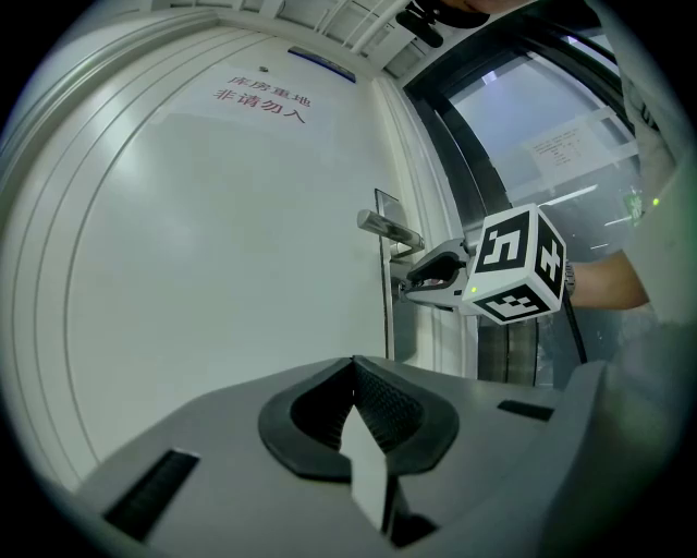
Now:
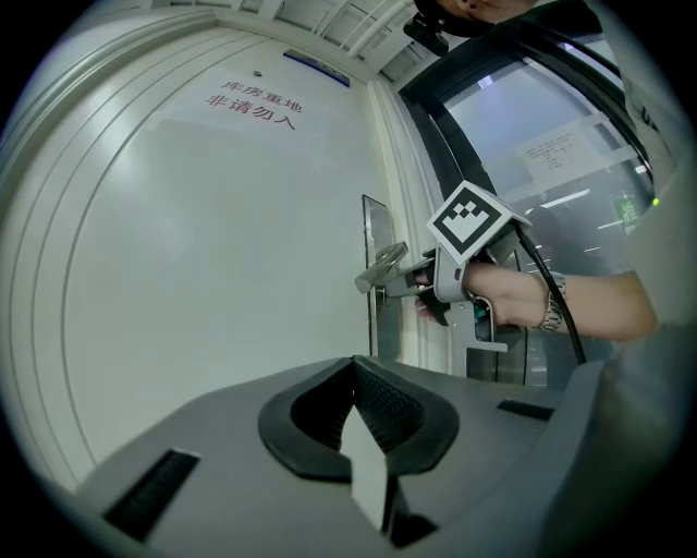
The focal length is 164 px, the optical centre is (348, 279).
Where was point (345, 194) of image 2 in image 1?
[355, 189]
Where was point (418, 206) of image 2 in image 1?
[430, 201]
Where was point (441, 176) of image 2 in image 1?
[449, 171]
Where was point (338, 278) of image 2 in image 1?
[353, 274]
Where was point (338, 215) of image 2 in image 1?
[351, 209]
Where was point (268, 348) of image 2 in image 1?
[283, 347]
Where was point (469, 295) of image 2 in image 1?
moved
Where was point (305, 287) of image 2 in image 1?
[320, 283]
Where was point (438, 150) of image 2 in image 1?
[445, 146]
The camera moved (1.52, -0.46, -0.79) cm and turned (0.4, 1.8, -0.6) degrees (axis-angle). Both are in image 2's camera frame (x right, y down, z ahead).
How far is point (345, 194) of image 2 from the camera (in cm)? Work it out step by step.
In image 1: (355, 189)
Lens distortion: small
Corrected for the turn = (355, 189) rotated by (-0.4, -1.8, 0.6) degrees = (351, 191)
Shift in x = 351 − 345 = 6 px, too small to triangulate
Depth ≈ 29.1 cm
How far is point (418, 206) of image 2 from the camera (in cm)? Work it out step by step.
In image 1: (430, 201)
Lens distortion: too large to triangulate
Depth ≈ 36.7 cm
